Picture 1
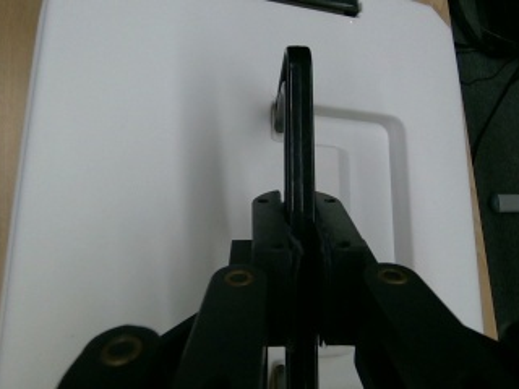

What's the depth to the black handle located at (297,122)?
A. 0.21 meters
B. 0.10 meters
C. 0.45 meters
B
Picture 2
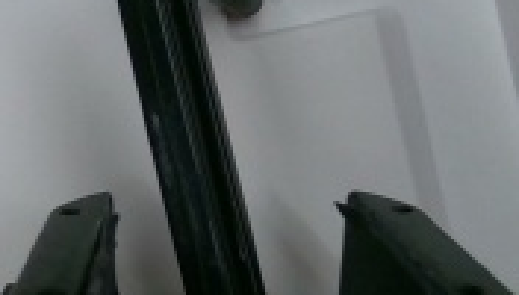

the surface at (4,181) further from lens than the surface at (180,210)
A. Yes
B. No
A
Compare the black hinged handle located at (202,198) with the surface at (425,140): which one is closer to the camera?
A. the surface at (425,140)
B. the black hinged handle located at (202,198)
B
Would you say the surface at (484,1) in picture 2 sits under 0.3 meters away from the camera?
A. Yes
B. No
A
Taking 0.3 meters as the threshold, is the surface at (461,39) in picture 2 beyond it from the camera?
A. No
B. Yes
A
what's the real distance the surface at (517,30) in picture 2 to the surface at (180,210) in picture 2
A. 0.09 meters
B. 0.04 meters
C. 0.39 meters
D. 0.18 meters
A
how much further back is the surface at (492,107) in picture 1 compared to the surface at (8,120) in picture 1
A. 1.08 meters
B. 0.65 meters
A
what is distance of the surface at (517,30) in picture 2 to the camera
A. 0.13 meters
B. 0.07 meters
A
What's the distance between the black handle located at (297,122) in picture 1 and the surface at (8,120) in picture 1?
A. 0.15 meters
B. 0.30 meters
B
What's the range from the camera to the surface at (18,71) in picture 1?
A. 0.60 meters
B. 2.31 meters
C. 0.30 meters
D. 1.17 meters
C
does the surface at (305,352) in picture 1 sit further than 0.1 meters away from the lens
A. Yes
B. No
B
